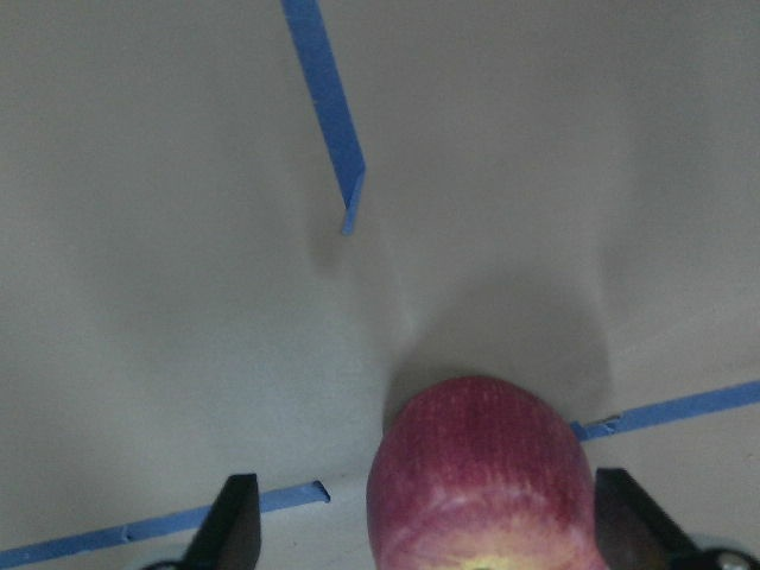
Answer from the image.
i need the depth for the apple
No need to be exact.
About 149 mm.

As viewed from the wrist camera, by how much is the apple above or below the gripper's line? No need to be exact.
6 mm up.

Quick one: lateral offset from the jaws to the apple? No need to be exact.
15 mm to the right.

